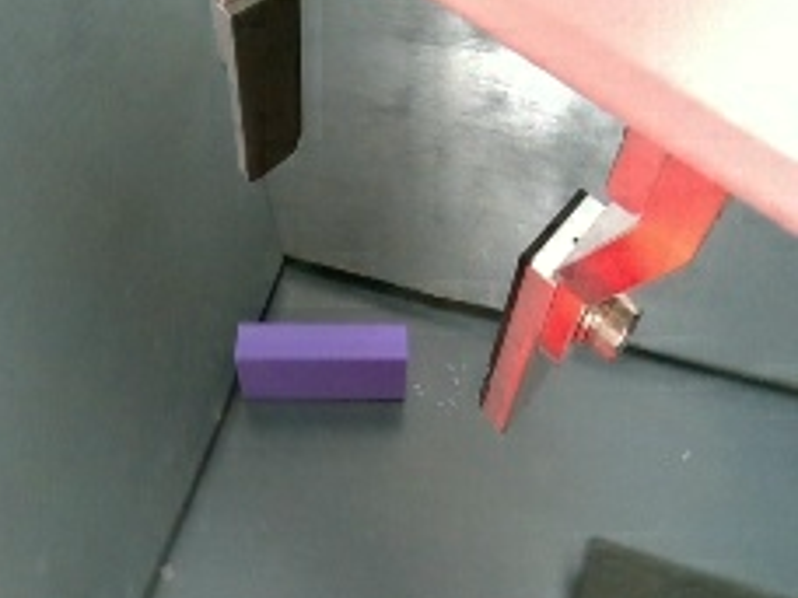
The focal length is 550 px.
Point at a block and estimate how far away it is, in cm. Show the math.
Position in the image: (278, 361)
Edges: (236, 361), (407, 361)
Apparent span = 407 - 236 = 171 px
Physical span ~ 9.9 cm
Distance = focal length * physical span / apparent span = 550 * 9.9 / 171 = 31.8 cm
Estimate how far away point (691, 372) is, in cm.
33.7
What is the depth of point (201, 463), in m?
0.321
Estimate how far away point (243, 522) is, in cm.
30.3
